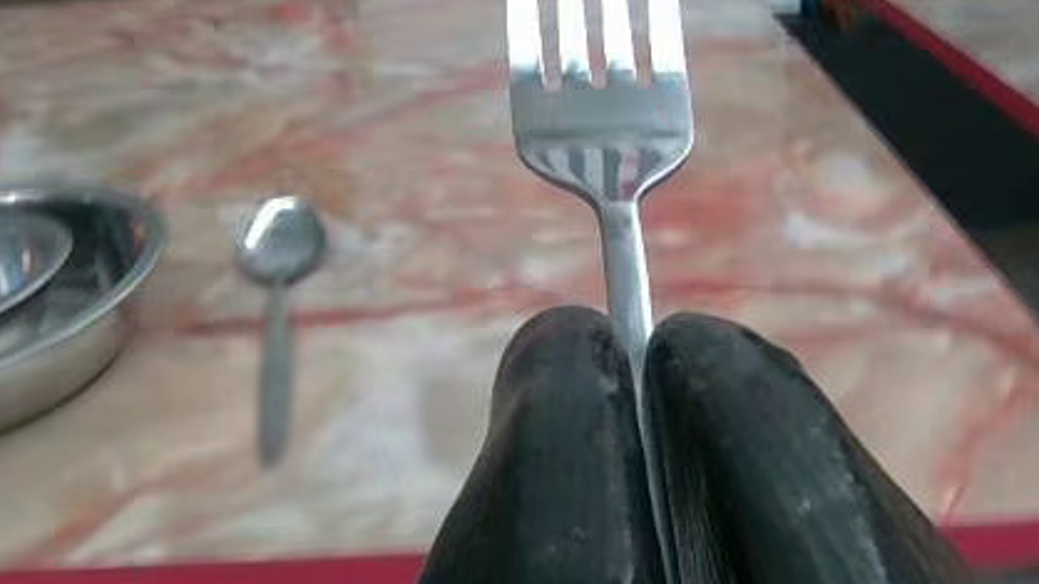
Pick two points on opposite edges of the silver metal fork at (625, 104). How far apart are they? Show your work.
Actual span ~ 2.3 cm
Edges: (512, 118), (689, 97)
Apparent span = sqrt((689 - 512)**2 + (118 - 97)**2) = 178 px
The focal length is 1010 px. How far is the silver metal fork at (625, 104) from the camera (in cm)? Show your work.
Depth = focal length * actual span / apparent span = 1010 * 2.3 / 178 = 13.1 cm
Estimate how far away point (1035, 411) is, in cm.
30.8
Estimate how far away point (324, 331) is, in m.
0.387
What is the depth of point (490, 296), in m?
0.409
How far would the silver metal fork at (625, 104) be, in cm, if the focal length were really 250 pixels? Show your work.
Depth = focal length * actual span / apparent span = 250 * 2.3 / 178 = 3.2 cm
